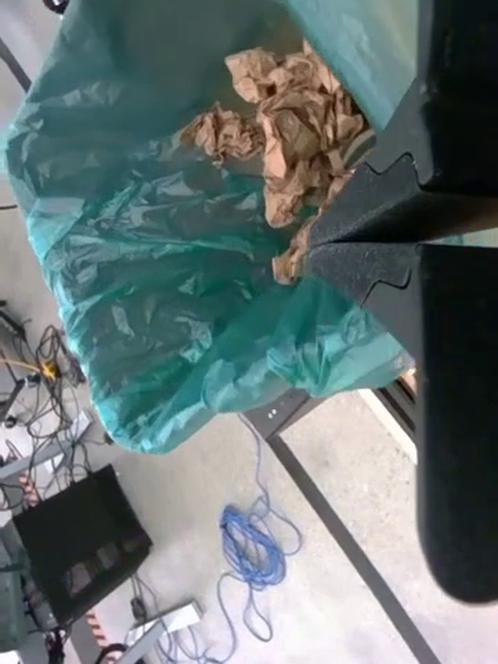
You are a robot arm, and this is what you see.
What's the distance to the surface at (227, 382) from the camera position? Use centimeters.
17.9 centimetres.
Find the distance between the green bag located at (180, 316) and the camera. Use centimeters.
26.6 centimetres.
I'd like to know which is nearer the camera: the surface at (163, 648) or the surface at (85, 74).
The surface at (85, 74).
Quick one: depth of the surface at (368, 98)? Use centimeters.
11.7 centimetres.
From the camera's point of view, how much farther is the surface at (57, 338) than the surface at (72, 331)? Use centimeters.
209.8 centimetres.
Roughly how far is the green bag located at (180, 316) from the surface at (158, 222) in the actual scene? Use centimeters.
5.8 centimetres.
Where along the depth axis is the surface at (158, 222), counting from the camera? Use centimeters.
26.3 centimetres.
